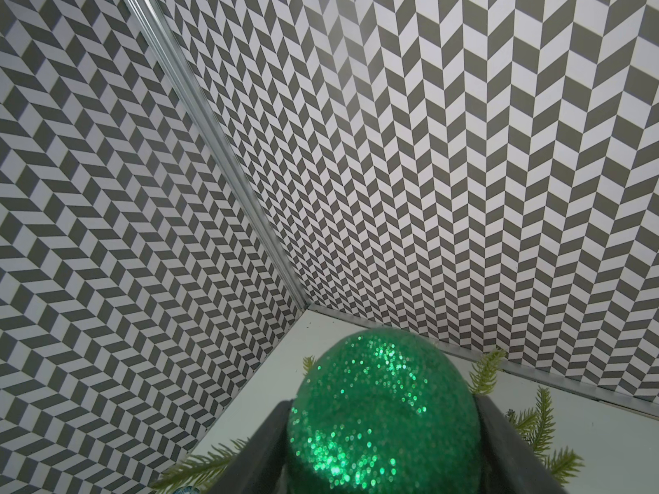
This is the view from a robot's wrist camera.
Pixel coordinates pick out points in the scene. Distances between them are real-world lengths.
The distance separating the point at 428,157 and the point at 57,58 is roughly 21.0 inches.
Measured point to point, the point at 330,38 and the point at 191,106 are 13.4 inches apart.
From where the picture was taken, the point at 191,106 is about 22.4 inches away.
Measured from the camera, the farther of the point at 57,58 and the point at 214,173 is the point at 214,173.
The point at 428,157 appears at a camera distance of 14.0 inches.
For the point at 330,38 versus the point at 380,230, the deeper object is the point at 380,230.
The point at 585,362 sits 15.4 inches from the camera.
